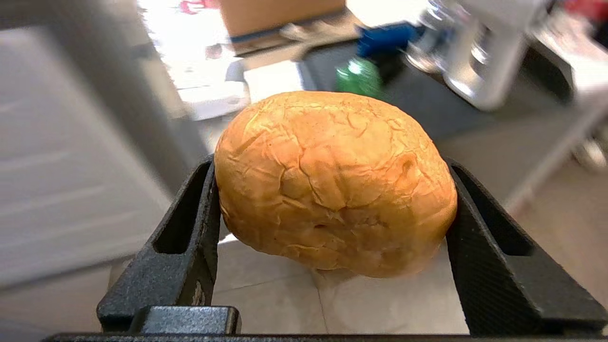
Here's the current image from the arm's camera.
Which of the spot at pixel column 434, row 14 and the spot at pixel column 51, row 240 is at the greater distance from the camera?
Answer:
spot at pixel column 434, row 14
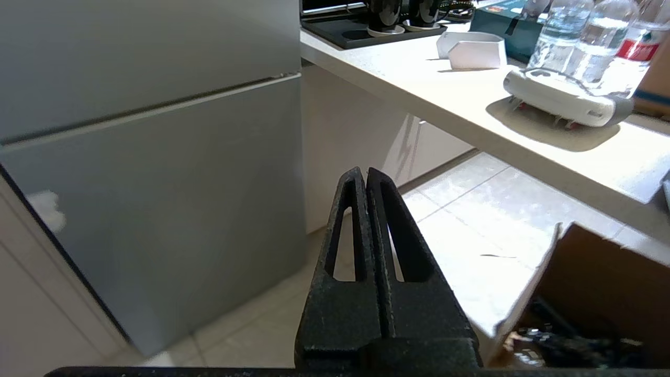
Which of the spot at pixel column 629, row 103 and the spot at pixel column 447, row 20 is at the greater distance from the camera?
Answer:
spot at pixel column 447, row 20
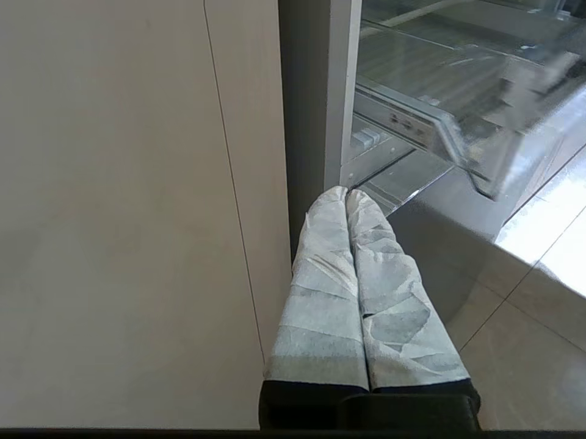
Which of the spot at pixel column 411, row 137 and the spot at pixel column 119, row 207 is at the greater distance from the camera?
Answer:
spot at pixel column 411, row 137
